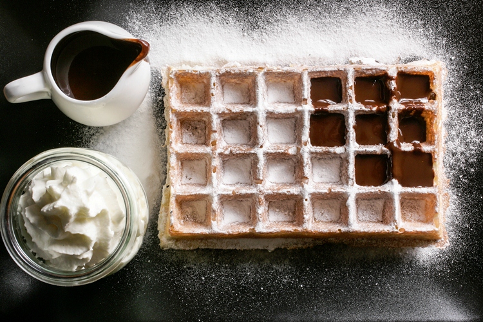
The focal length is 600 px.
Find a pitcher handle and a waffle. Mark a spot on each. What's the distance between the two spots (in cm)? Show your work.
Pitcher handle: pixel (27, 89), depth ≈ 35.5 cm
Waffle: pixel (305, 156), depth ≈ 38.2 cm
Gap across the image ≈ 17.1 cm
Depth gap = 38.2 − 35.5 = 2.7 cm
Total distance = √(gap across the image² + depth gap²) = √(17.1² + 2.7²) = 17.3 cm
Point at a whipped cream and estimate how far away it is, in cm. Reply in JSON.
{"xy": [73, 215], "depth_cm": 33.7}
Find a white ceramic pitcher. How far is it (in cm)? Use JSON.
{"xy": [65, 79], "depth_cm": 37.4}
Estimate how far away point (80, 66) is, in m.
0.38
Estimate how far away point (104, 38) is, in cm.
37.2
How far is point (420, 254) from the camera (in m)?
0.42
